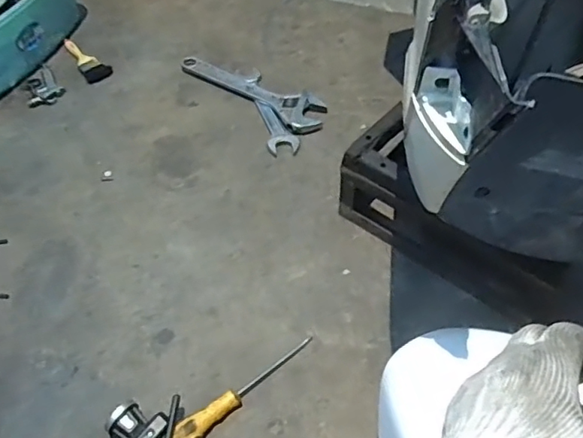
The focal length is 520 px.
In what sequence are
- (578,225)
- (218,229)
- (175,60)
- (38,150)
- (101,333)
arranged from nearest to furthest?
1. (578,225)
2. (101,333)
3. (218,229)
4. (38,150)
5. (175,60)

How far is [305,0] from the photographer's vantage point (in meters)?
1.405

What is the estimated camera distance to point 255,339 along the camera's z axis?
0.809 meters

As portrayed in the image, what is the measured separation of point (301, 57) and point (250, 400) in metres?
0.832

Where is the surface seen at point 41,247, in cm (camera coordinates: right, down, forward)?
(-44.0, 5.1, 91.6)

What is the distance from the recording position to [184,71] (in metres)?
1.223

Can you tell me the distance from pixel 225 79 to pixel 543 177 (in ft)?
2.741

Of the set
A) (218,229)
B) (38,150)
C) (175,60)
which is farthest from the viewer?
(175,60)

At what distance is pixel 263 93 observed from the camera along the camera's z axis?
114.9cm

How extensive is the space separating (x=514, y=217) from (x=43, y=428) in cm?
65.7

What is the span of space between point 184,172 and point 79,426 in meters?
0.492

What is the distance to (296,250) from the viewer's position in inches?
35.55

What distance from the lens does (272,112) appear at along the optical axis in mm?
1111

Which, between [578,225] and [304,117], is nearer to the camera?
[578,225]

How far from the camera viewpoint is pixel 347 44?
1294 millimetres

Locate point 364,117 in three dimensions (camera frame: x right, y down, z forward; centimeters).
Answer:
(15.7, -21.7, 111.7)

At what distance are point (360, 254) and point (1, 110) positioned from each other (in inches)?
33.71

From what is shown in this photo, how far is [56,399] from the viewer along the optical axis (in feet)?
2.430

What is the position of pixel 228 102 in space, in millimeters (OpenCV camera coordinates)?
(-140, -256, 1149)

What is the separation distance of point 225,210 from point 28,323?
37.0cm

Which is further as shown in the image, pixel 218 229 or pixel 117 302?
pixel 218 229

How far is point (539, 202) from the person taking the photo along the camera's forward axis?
20.88 inches
